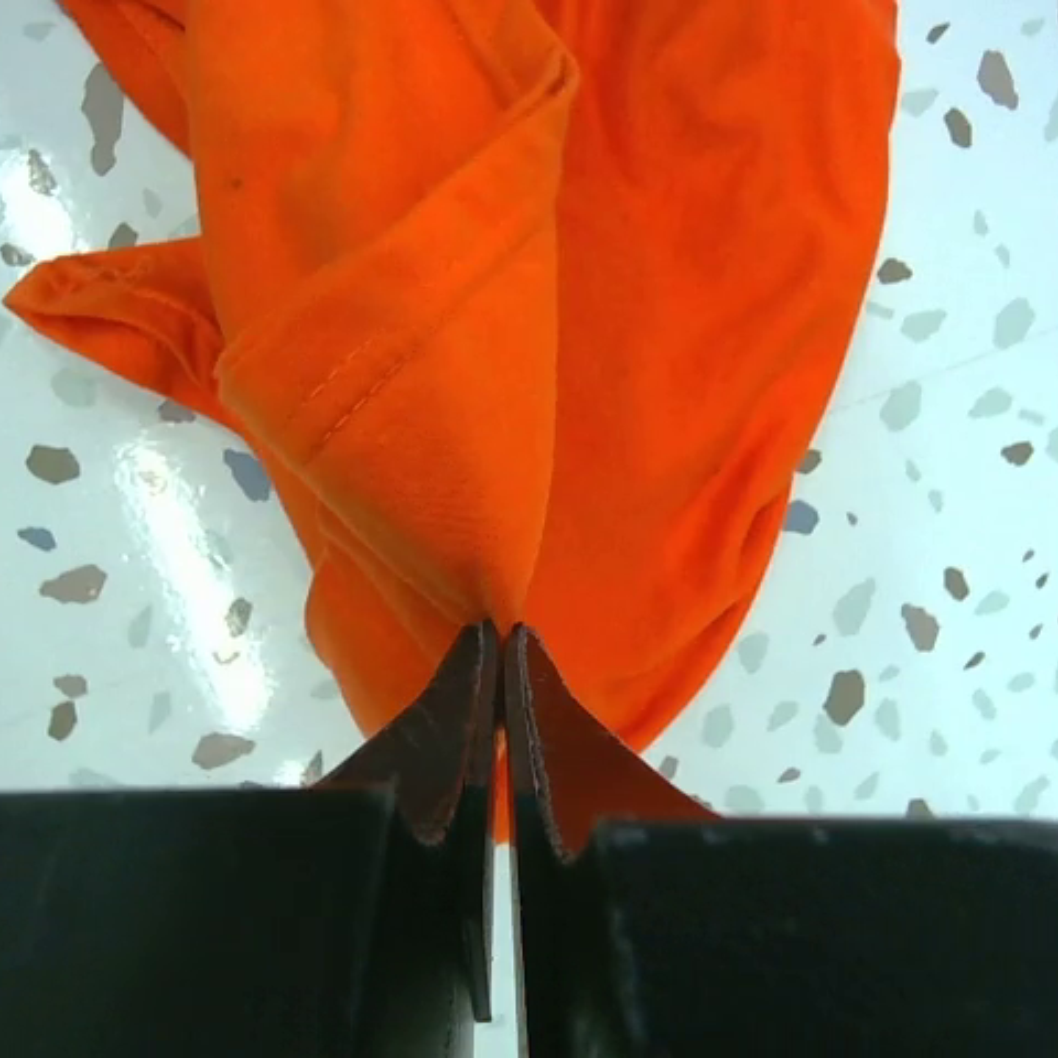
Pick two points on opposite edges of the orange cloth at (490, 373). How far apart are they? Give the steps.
Physical size ≈ 22.0 cm
Opposite edges: (120, 373), (836, 373)
Size in the image = 836 - 120 = 716 px
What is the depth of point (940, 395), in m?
0.308
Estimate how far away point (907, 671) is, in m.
0.323
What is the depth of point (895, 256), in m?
0.298
